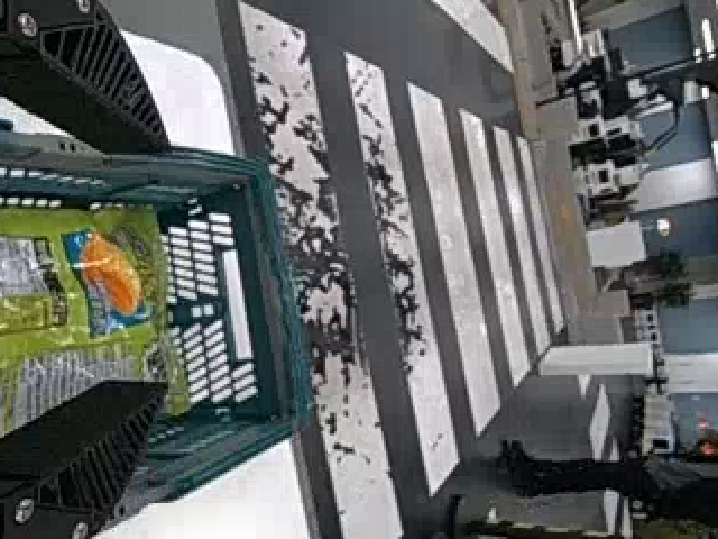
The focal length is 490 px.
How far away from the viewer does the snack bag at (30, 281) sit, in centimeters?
27.2 cm.
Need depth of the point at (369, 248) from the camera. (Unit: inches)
90.4 in.
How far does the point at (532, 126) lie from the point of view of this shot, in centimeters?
586.0 cm.
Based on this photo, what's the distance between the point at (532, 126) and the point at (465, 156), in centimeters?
257.3 cm.
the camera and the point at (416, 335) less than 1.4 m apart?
No.
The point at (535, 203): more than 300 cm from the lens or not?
Yes.
